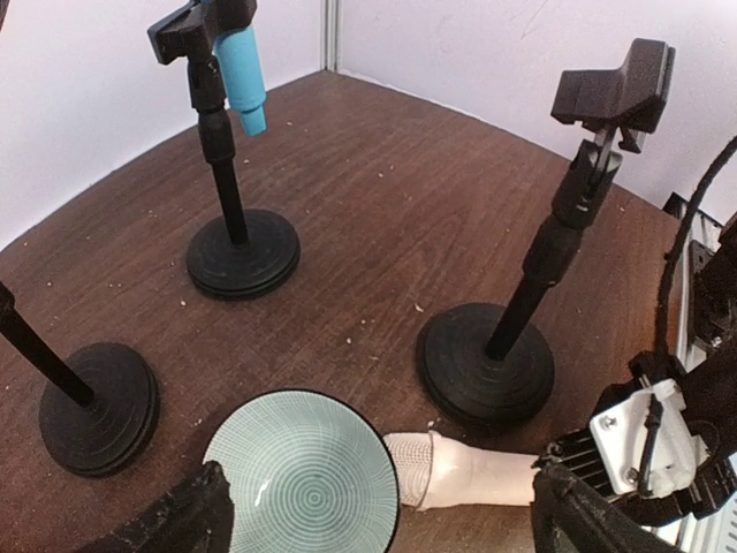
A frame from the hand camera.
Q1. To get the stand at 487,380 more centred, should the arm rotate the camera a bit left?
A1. no

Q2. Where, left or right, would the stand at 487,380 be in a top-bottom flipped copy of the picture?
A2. right

